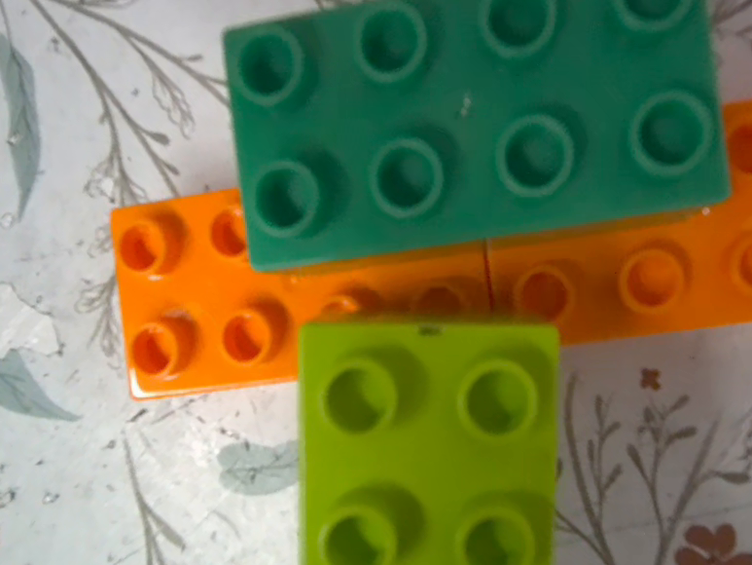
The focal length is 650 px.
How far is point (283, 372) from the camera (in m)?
0.114
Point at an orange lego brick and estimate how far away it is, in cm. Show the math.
Position in the image: (212, 319)
Edge pixels: (120, 304), (483, 255)
Apparent size = sqrt((483 - 120)^2 + (304 - 255)^2) = 366 px
Real size ≈ 6.5 cm
Distance = focal length * real size / apparent size = 650 * 6.5 / 366 = 11.5 cm
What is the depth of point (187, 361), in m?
0.116
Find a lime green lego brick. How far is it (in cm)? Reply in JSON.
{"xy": [426, 404], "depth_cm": 8.1}
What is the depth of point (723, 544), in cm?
12.0
